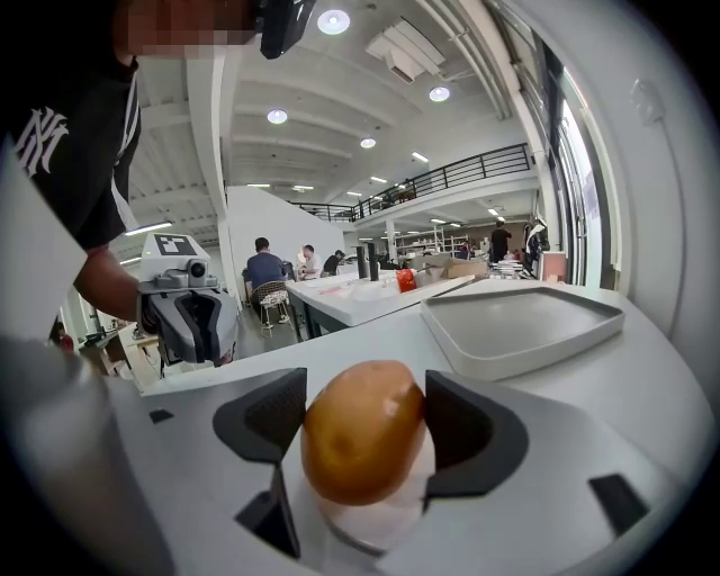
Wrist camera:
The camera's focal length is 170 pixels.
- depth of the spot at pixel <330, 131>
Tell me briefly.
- From the lens, the spot at pixel <330, 131> is about 269.7cm away.
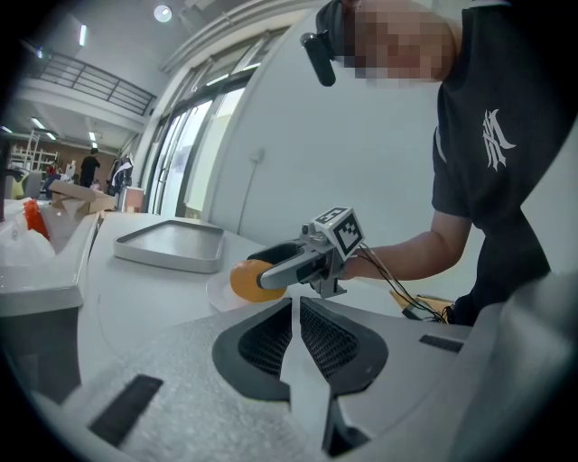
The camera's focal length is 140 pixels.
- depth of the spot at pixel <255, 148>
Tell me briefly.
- From the lens, the spot at pixel <255, 148> is about 63.6cm away.
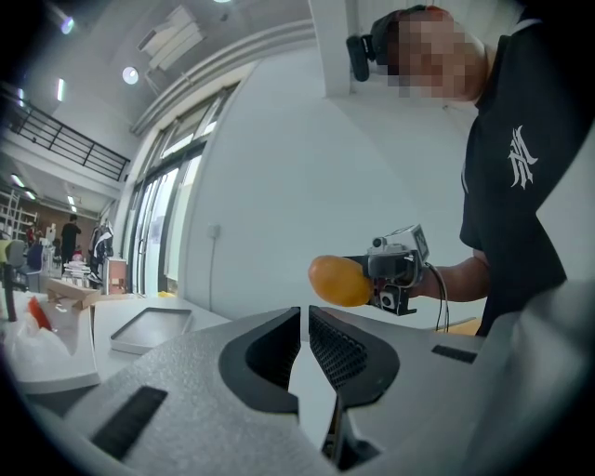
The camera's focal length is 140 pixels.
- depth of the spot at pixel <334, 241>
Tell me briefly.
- From the lens, the spot at pixel <334, 241> is about 57.2cm away.
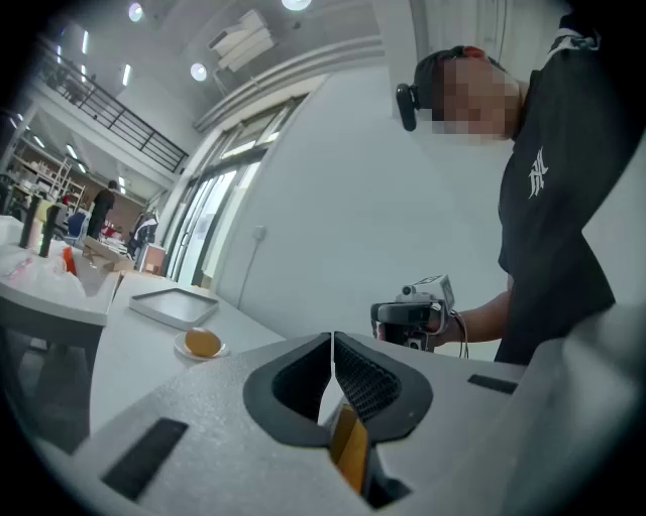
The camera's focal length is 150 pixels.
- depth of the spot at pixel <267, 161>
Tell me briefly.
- From the lens, the spot at pixel <267, 161> is about 90.6cm away.
